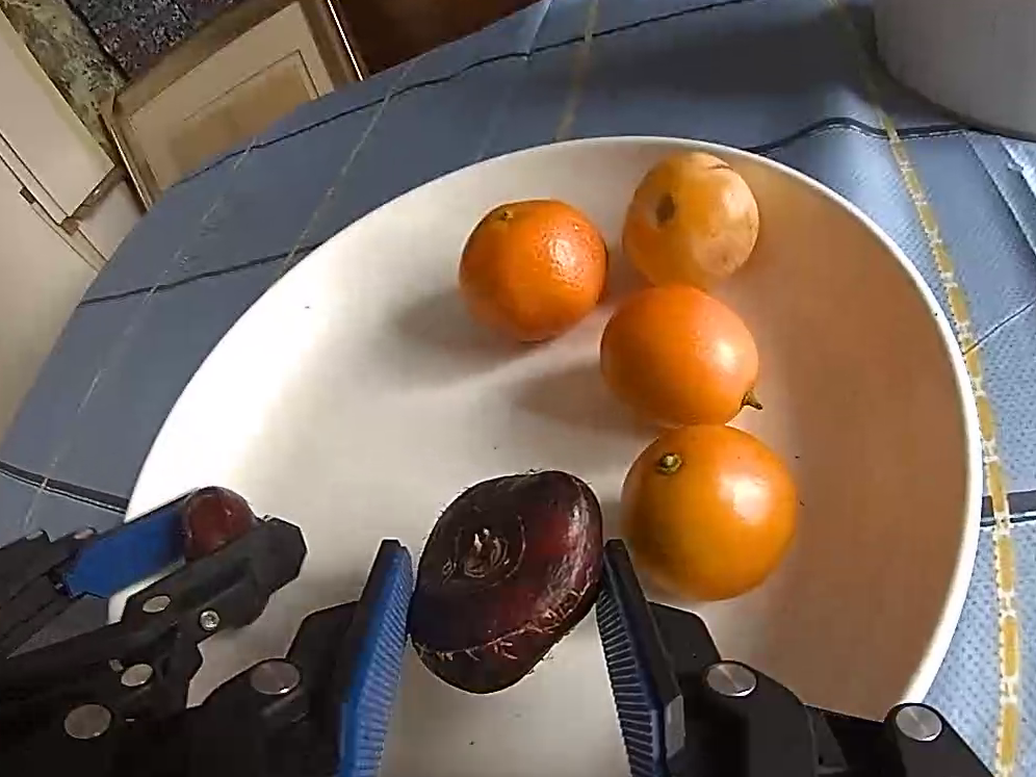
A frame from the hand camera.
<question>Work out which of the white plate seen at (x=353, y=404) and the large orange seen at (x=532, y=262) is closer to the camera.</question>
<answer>The large orange.</answer>
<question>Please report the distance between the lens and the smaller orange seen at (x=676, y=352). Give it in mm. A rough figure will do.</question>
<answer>145 millimeters.</answer>
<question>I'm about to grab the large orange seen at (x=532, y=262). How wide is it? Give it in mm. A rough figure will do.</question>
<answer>44 millimeters.</answer>
